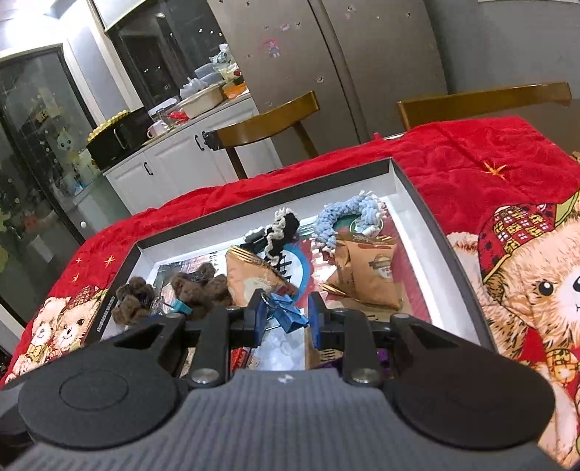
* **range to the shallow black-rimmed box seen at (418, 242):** 19 cm.
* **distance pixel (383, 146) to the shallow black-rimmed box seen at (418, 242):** 19 cm.
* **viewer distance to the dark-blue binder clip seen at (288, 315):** 13 cm.
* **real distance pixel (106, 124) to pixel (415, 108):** 201 cm.
